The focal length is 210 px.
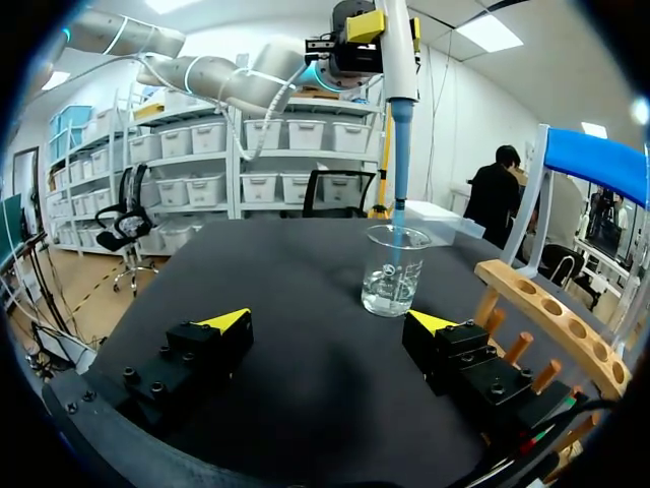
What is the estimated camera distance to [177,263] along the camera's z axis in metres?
0.27

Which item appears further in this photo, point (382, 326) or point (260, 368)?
point (382, 326)

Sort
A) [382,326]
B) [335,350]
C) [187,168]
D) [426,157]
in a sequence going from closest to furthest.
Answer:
[335,350] < [382,326] < [187,168] < [426,157]

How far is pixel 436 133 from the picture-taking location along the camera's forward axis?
82.21 inches

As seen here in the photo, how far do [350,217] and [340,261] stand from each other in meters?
1.20

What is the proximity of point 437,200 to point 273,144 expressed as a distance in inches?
78.14

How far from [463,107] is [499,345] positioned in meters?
3.04

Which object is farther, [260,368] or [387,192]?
[387,192]

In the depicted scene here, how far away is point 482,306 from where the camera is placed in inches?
5.54

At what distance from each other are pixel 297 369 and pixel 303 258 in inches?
7.64

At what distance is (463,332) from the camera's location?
7.0cm

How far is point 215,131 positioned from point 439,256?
1.68 metres

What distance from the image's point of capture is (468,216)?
1.37 m

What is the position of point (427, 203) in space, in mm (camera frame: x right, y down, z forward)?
(230, -80, 464)

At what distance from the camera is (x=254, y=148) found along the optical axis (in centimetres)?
145.0

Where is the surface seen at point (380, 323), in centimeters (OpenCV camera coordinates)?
(5.1, 8.5, 19.7)

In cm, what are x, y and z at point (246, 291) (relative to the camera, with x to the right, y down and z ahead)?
(-9.8, 6.3, 23.4)

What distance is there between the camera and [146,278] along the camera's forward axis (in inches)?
52.18

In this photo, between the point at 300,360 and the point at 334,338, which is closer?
the point at 300,360

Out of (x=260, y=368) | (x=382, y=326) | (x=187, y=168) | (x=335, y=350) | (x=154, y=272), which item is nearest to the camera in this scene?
(x=260, y=368)

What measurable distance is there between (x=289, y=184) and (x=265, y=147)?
346 millimetres

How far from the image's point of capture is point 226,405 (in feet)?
0.33

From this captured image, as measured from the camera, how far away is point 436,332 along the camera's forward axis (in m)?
0.08
